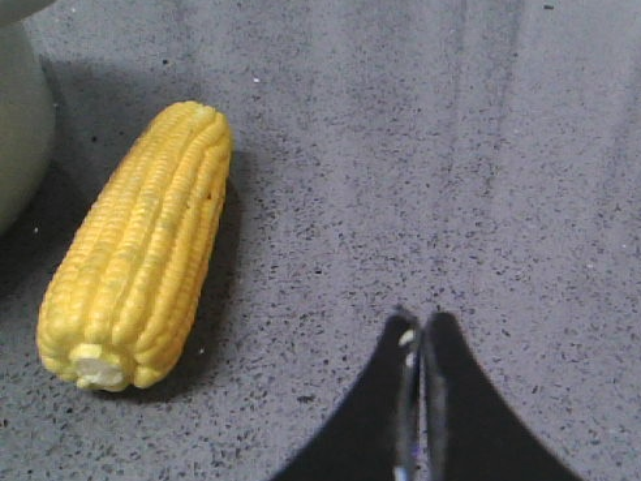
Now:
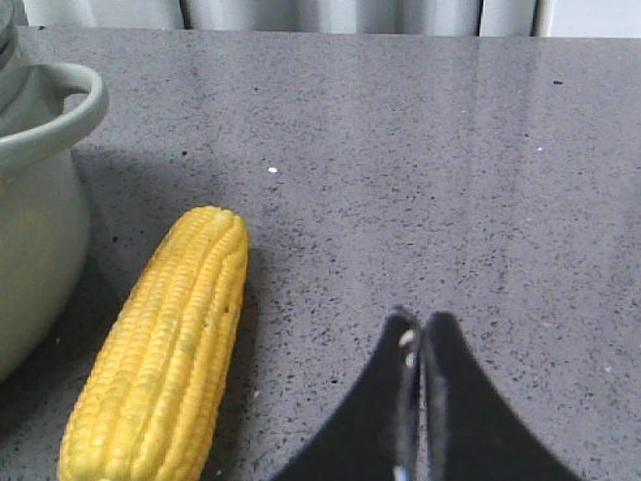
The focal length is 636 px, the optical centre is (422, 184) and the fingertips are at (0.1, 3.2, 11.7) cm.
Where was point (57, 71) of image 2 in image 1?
out of view
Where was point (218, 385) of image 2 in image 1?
[200, 265]
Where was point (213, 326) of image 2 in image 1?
[195, 209]
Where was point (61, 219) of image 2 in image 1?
[26, 107]
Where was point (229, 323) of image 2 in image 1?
[212, 210]
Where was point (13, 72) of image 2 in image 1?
out of view
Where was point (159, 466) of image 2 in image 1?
[140, 331]
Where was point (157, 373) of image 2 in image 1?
[138, 246]
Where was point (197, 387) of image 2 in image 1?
[179, 263]
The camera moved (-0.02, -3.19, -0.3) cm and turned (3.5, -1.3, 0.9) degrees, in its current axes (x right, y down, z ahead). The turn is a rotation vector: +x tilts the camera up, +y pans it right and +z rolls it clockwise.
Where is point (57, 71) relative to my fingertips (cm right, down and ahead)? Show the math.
Match in image 1: out of view, so can't triangulate
Depth by eye ≈ 28.4 cm
Right of the camera ≈ -16.1 cm
Down from the camera ≈ -5.0 cm
From the fingertips = (right, down, depth) − fingertips = (-16.1, -5.0, 28.4) − (0.1, 3.2, 11.7) = (-16.2, -8.2, 16.7) cm
If I closed now, would that point be between the fingertips? no
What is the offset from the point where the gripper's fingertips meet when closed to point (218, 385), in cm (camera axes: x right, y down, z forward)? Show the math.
Match in image 1: (200, 265)
Lens distortion: small
Corrected for the turn = (200, 265) rotated by (-3.5, 1.3, -0.9) degrees = (216, 307)
Disparity in y = 307 − 385 = -78 px
Pixels from centre = 307 − 184 = 123 px
Depth = (focal length × move down − pixels from centre × move ahead) / disparity = (636 × (-3.19) − 123 × (-0.3)) / (-78) = (-2028.84 − (-36.9)) / (-78) = -1991.94 / (-78) = 25.5 cm
Right of the camera = (x − centre x) × depth / focal length = (218 − 422) × 25.5 / 636 = -8.2 cm
Down from the camera = (y − centre y) × depth / focal length = (385 − 184) × 25.5 / 636 = 8.1 cm
From the fingertips = (right, down, depth) − fingertips = (-8.2, 8.1, 25.5) − (0.1, 3.2, 11.7) = (-8.3, 4.9, 13.8) cm
If I closed now, would that point be between the fingertips? no
